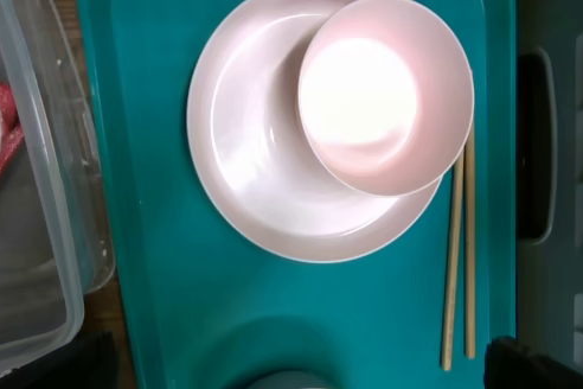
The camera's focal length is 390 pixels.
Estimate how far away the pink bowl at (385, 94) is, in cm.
25.6
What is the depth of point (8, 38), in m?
0.157
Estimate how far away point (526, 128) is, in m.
0.310
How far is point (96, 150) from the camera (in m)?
0.236
